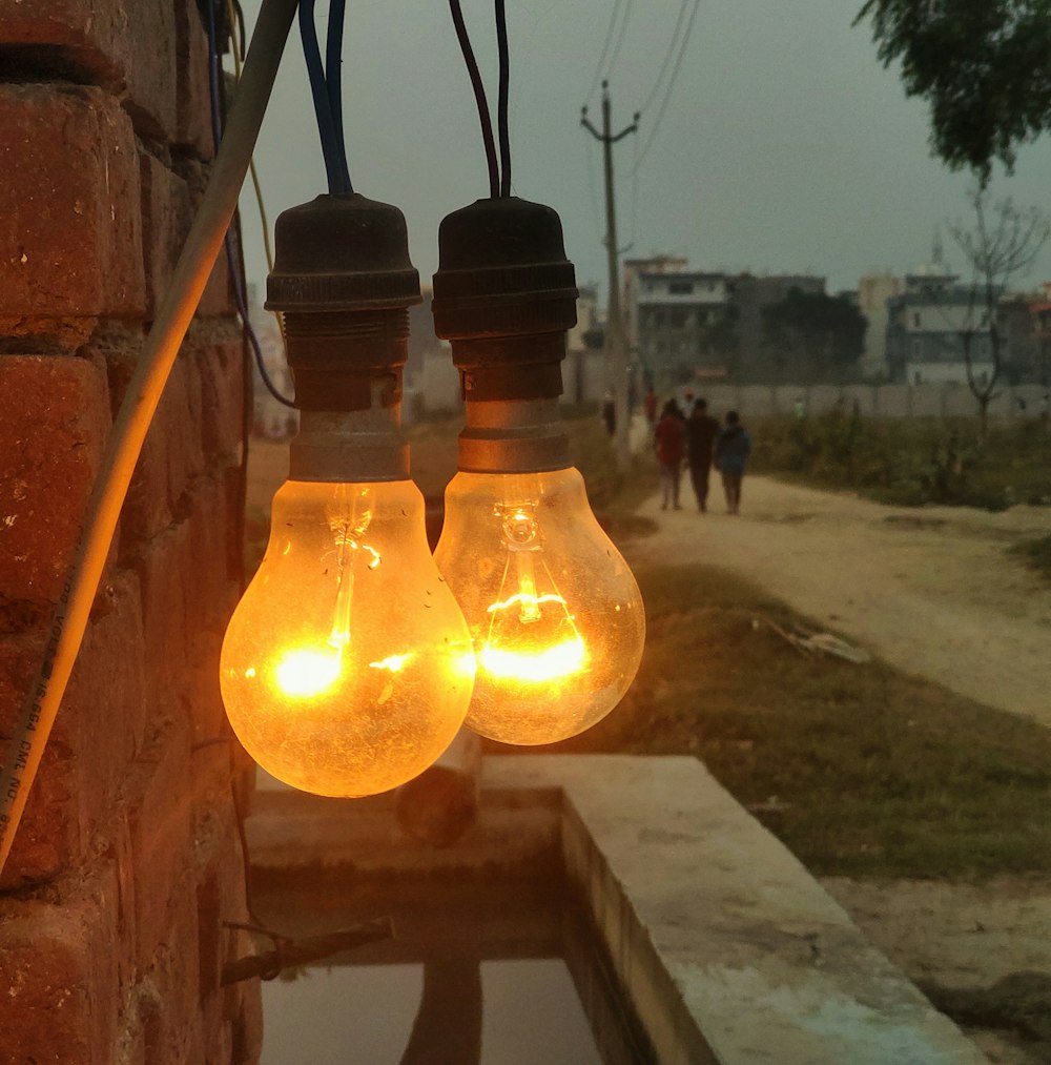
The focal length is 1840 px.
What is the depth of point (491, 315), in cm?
46.6
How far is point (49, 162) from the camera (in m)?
0.384
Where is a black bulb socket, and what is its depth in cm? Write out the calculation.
Position in the image: (344, 300)
Opposite edges: (337, 195), (348, 410)
Apparent size = sqrt((348 - 337)**2 + (410 - 195)**2) = 215 px
True size ~ 5.1 cm
Depth = focal length * true size / apparent size = 1840 * 5.1 / 215 = 43.6 cm
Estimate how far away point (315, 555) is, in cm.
45.3
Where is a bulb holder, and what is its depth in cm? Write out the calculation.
Position in the image: (506, 331)
Opposite edges: (497, 199), (516, 472)
Apparent size = sqrt((516 - 497)**2 + (472 - 199)**2) = 274 px
True size ~ 7.0 cm
Depth = focal length * true size / apparent size = 1840 * 7.0 / 274 = 47.0 cm
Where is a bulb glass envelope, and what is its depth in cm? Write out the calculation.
Position in the image: (346, 642)
Opposite edges: (344, 796), (350, 485)
Apparent size = sqrt((350 - 344)**2 + (796 - 485)**2) = 311 px
True size ~ 7.7 cm
Depth = focal length * true size / apparent size = 1840 * 7.7 / 311 = 45.6 cm
